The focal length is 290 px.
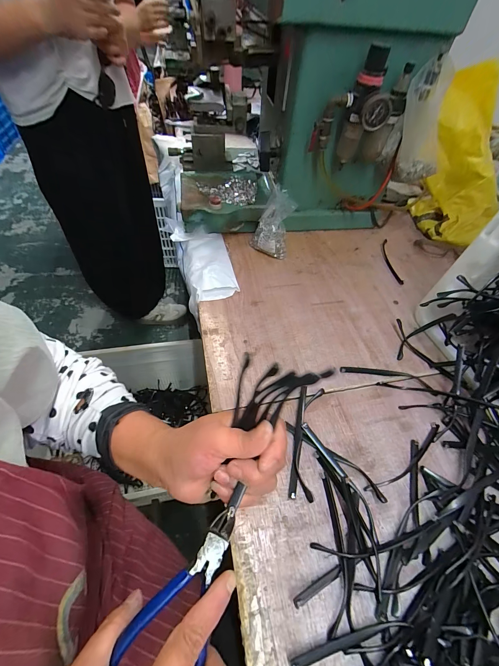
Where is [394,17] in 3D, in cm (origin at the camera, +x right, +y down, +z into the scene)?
(22.2, -48.2, 44.1)

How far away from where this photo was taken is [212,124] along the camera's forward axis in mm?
623

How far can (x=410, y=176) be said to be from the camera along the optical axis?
51.2 cm

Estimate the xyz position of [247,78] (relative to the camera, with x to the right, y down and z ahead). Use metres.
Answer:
(-0.010, -1.109, 1.253)

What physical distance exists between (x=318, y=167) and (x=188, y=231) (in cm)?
27.4

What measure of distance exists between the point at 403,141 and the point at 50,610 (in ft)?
2.251

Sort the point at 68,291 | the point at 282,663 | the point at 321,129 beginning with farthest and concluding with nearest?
the point at 68,291 → the point at 321,129 → the point at 282,663

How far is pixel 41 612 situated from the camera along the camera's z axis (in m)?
0.189

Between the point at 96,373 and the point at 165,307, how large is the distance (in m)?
1.056

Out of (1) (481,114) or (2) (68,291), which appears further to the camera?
(2) (68,291)

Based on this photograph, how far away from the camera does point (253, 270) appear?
1.821ft

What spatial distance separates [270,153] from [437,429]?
22.73 inches

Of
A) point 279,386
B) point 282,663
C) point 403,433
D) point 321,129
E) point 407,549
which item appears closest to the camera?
point 279,386

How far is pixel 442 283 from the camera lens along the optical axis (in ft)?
1.366

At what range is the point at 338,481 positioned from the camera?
33.0cm

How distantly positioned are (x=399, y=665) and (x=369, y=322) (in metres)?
0.390

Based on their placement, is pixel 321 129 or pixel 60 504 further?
pixel 321 129

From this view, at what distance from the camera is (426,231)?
643 mm

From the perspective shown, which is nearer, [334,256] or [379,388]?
[379,388]

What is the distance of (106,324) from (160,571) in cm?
122.3

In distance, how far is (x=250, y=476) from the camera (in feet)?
0.698

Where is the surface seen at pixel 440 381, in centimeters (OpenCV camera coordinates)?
(28.4, 7.2, 42.7)

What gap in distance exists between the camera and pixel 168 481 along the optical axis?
0.232 metres
